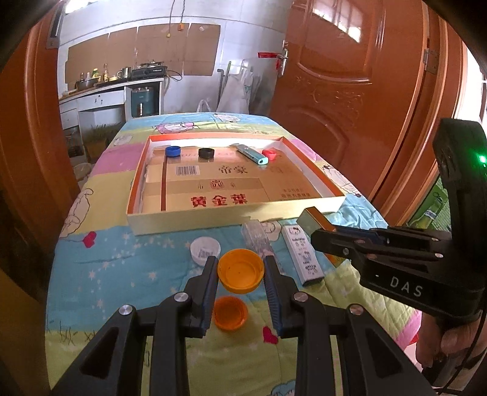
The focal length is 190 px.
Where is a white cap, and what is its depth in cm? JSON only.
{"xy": [204, 250], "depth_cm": 18.4}
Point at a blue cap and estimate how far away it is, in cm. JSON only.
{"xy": [173, 151], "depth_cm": 31.2}
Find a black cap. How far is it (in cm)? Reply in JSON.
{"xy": [206, 153], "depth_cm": 32.3}
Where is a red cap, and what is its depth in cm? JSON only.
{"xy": [269, 153], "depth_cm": 36.3}
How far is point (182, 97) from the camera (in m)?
1.678
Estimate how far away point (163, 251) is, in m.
0.183
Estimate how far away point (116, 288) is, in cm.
14.0
